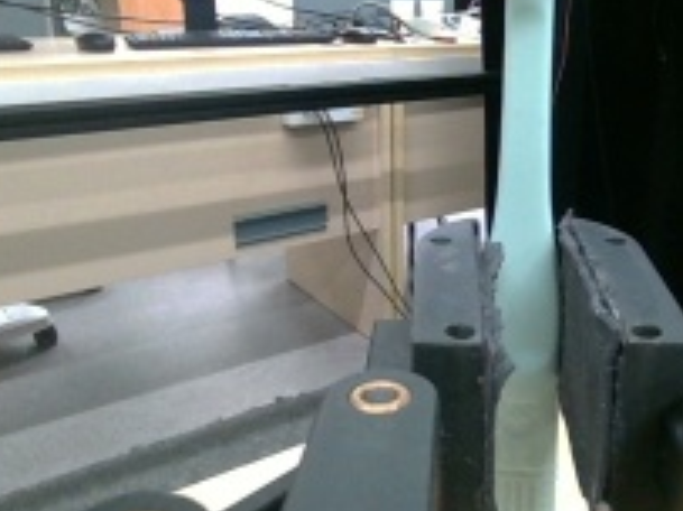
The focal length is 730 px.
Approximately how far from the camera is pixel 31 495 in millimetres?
1392

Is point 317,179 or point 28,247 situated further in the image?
point 317,179

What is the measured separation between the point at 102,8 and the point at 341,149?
649 mm

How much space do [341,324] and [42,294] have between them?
0.78 metres

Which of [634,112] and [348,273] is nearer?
[634,112]

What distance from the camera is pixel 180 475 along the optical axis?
4.637ft

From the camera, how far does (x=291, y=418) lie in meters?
1.56

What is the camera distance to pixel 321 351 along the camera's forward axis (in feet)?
5.99

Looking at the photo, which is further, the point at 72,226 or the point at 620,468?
the point at 72,226

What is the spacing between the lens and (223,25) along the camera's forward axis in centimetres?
181.4

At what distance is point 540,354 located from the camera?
0.11m

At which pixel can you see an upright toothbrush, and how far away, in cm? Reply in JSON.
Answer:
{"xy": [519, 142], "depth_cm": 10.2}

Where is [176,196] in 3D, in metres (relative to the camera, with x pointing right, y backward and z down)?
(-0.313, -1.477, -0.115)

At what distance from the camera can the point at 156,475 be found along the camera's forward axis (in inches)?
55.86

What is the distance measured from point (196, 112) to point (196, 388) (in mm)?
759

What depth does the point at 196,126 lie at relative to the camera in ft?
4.75

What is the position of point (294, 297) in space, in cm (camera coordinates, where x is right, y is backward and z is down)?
(-12.6, -213.0, 12.0)

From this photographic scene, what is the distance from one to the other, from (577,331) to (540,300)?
0.047 feet
